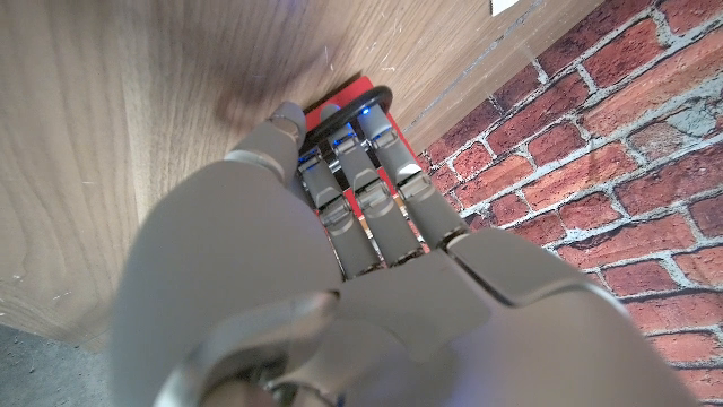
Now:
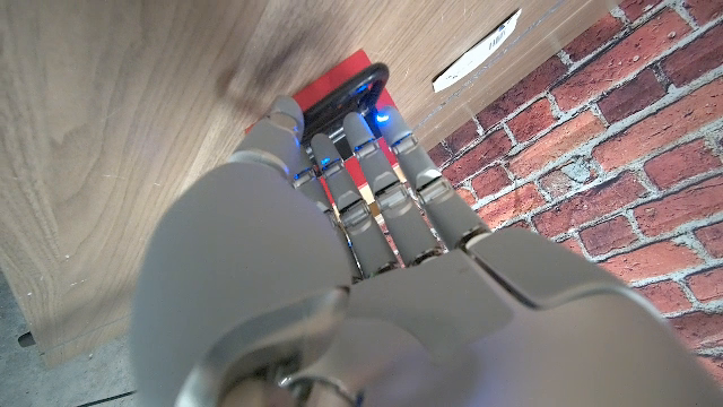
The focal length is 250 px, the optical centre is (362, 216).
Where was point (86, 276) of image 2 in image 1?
[67, 289]
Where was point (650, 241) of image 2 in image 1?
out of view
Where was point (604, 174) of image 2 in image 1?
out of view
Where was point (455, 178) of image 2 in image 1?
[507, 142]
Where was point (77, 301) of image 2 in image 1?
[77, 309]
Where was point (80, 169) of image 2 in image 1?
out of view
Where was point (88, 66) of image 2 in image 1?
out of view
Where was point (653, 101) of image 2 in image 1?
out of view
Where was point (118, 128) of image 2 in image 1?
out of view
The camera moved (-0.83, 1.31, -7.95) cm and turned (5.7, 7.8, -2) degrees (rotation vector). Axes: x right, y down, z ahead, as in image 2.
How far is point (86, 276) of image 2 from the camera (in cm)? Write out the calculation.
Same point in image 1: (67, 289)
Lens distortion: small
Corrected for the turn = (67, 289) rotated by (-5.7, -7.8, 2) degrees = (-49, 322)
Shift in x = -49 − 86 = -135 px
Pixels from centre = -49 − 362 = -411 px
Depth = (focal length × move right − pixels from centre × move ahead) ÷ shift = (250 × (-0.83) − (-411) × (-7.95)) ÷ (-135) = (-207.5 − 3267.45) ÷ (-135) = -3474.95 ÷ (-135) = 25.7 cm
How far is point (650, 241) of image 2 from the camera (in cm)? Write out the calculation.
Same point in image 1: out of view, so can't triangulate
Depth by eye ≈ 52.0 cm
